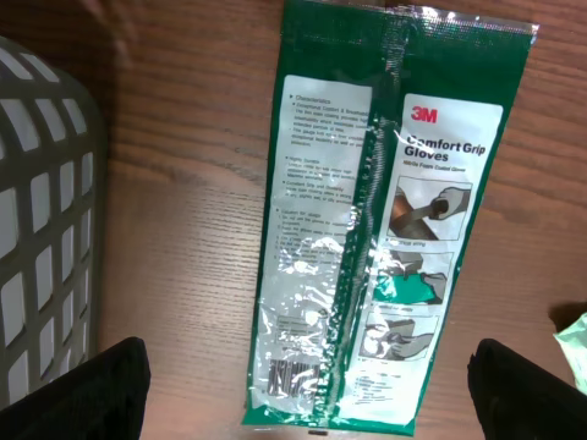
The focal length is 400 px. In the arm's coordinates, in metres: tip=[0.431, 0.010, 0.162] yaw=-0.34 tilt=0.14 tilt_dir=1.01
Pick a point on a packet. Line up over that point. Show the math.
Packet: at (399, 75)
Spot straight below the gripper: (295, 194)
Error right in the picture: about 0.059 m
Error up in the picture: about 0.070 m
Picture right, in the arm's axes = (cos(yaw), sin(yaw)) = (cos(-0.34), sin(-0.34)) = (0.943, -0.333)
Picture up, in the arm's axes = (-sin(yaw), cos(yaw)) = (0.333, 0.943)
Move = error right * picture right + error up * picture up = 0.059 * (0.943, -0.333) + 0.070 * (0.333, 0.943) = (0.079, 0.046) m
New position = tip + move = (0.431, 0.010) + (0.079, 0.046) = (0.510, 0.056) m
Distance to move = sqrt(0.079^2 + 0.046^2) = 0.091 m
Lined up before the move (within 0.02 m)? 0.091 >= 0.02, so no
